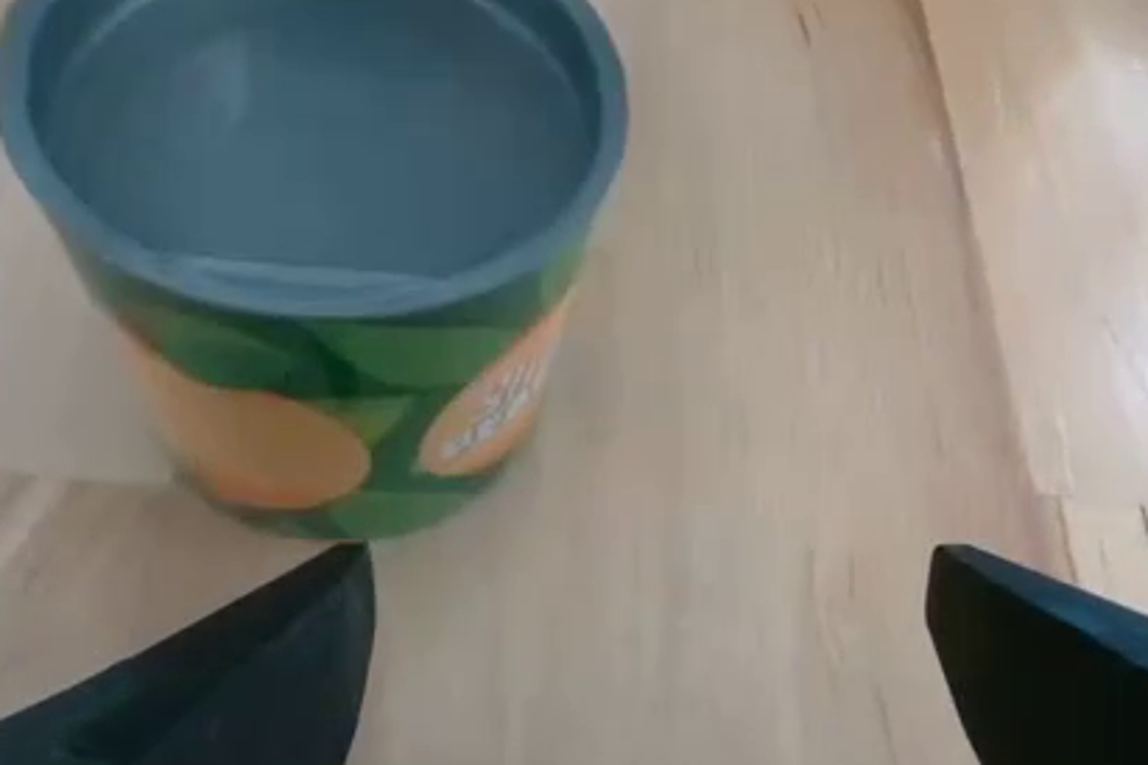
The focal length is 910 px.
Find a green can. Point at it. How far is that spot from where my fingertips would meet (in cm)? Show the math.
Where the fingertips would meet: at (668, 578), depth: about 10.9 cm
Green can: at (311, 90), depth: about 11.0 cm
Forward = object depth - fingertip depth = 11.0 - 10.9 = 0.1 cm
Right of the fingertips: about -4.3 cm
Down from the fingertips: about -5.9 cm
Total distance = sqrt(forward^2 + right^2 + down^2) = sqrt(0.1^2 + (-4.3)^2 + (-5.9)^2) = 7.3 cm
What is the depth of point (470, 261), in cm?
10.4
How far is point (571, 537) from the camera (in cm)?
13.6
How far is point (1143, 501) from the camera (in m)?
0.158
